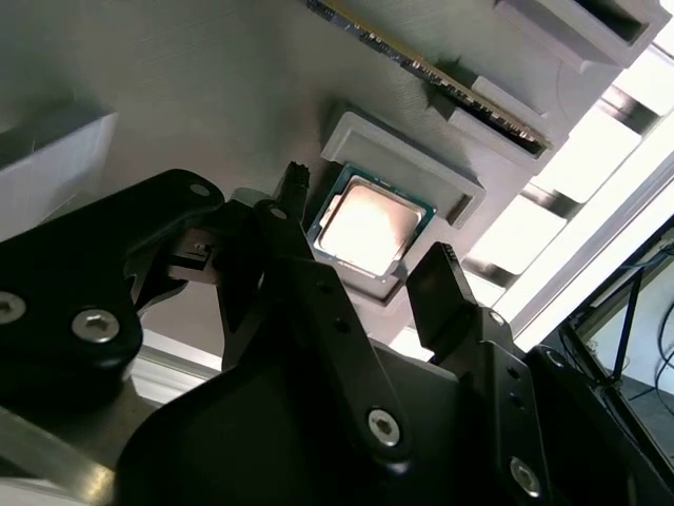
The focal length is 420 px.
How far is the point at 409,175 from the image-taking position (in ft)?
0.470

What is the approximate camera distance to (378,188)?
14.3cm

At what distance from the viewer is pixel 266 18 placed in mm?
127

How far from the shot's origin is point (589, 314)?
1.162 metres

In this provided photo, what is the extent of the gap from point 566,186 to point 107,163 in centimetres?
17.5

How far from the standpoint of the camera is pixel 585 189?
0.164 m

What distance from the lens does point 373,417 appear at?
6.5 centimetres

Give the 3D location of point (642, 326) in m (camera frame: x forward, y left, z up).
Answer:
(1.149, -0.855, -0.211)

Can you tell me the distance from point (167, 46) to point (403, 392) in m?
0.125

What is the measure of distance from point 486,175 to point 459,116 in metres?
0.041

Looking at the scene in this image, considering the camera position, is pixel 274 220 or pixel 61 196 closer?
pixel 274 220

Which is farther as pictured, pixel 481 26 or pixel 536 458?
pixel 481 26

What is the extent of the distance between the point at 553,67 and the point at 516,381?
102 mm

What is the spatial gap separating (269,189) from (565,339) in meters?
1.208

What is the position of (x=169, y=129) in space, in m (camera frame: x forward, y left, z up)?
(0.145, 0.058, 0.042)

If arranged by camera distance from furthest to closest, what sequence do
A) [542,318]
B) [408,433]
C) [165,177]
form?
[542,318]
[165,177]
[408,433]

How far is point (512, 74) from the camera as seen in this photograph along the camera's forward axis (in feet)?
0.442

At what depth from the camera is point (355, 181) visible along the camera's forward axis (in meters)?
0.142

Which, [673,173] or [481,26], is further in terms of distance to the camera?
[673,173]

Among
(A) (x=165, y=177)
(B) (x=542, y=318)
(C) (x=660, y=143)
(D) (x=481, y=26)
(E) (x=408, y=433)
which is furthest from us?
(B) (x=542, y=318)

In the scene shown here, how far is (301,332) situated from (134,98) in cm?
10.9

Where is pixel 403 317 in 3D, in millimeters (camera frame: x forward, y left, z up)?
(190, -31, -31)

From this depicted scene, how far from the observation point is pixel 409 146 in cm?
13.7
